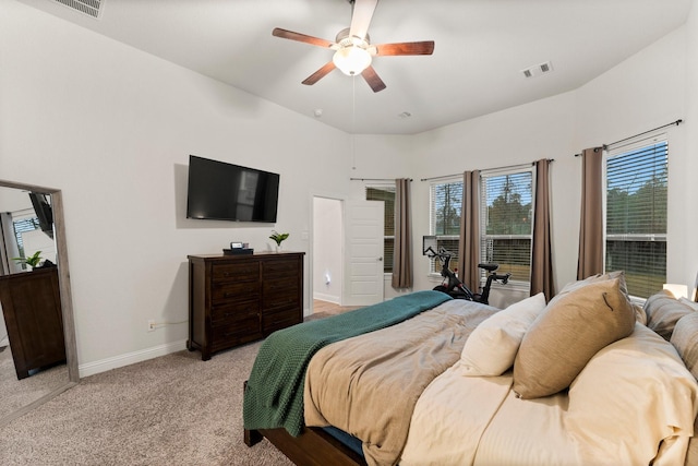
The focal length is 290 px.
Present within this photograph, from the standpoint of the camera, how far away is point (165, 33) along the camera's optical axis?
2605mm

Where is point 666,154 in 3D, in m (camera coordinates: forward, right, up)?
(2.62, 2.89, 0.71)

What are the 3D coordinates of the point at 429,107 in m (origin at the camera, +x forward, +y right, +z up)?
(4.04, 1.13, 1.76)

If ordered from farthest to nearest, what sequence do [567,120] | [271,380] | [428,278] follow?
1. [428,278]
2. [567,120]
3. [271,380]

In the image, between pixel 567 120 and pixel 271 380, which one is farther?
pixel 567 120

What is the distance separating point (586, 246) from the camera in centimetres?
326

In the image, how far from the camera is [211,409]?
6.79 ft

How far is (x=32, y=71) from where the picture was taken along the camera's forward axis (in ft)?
7.55

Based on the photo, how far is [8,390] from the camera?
2.00m

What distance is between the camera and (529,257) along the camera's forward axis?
4.02 metres

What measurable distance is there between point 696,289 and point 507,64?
2507 mm

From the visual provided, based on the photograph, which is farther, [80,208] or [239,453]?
[80,208]

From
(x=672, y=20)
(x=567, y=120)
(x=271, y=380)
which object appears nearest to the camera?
(x=271, y=380)

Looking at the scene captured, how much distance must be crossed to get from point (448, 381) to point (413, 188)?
13.8 feet

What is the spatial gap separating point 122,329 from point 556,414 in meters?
3.38

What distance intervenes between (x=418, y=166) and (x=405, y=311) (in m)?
3.48

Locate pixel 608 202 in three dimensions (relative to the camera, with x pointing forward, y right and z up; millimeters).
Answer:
(3242, 2917, 344)

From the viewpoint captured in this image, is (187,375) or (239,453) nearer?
(239,453)

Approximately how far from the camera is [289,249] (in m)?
4.21

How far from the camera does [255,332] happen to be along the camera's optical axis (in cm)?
322

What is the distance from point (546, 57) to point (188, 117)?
3812 mm

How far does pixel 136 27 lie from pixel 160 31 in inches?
7.4

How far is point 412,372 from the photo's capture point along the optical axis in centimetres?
127
